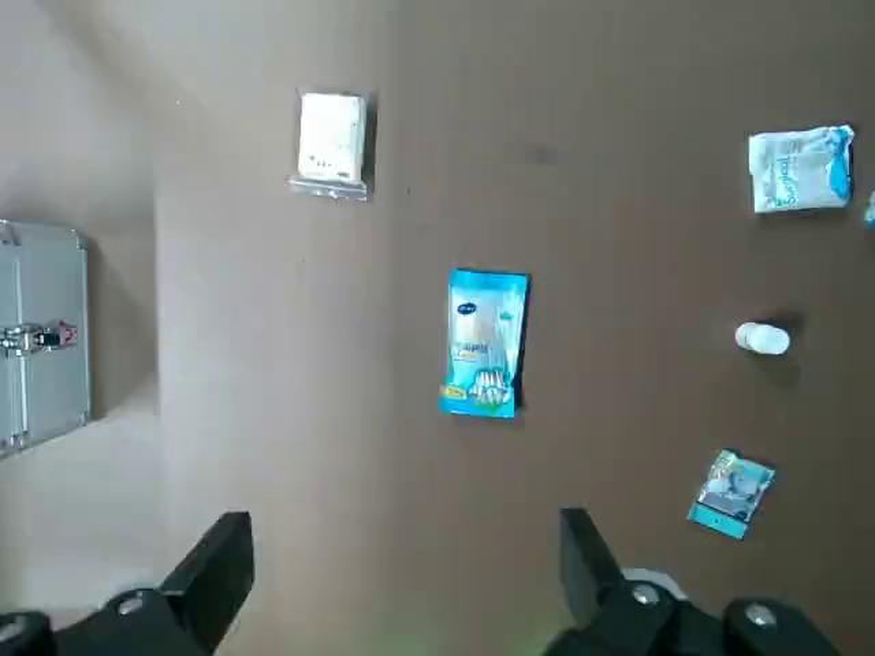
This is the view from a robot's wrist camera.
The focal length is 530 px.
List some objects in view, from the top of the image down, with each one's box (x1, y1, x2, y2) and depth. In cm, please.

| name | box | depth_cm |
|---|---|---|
| white packet | [288, 92, 373, 201] | 61.6 |
| blue and white packet | [749, 124, 854, 213] | 60.9 |
| silver metal case | [0, 220, 92, 459] | 59.4 |
| blue plastic packet | [440, 269, 529, 418] | 64.6 |
| white bottle | [736, 323, 790, 355] | 60.2 |
| blue and white packet | [688, 450, 775, 540] | 65.8 |

